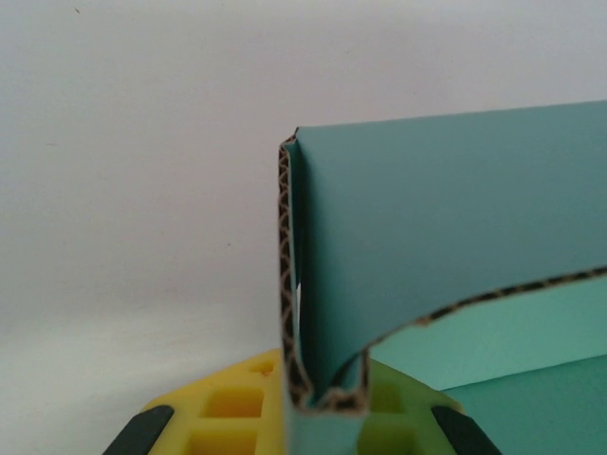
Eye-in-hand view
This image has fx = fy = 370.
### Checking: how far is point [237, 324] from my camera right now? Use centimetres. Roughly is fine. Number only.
17

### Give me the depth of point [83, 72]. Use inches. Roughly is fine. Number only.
6

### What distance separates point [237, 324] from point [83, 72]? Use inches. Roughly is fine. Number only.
5

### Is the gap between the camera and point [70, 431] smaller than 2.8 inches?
nope

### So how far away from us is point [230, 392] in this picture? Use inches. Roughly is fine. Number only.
3

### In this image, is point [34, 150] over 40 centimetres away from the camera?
nope

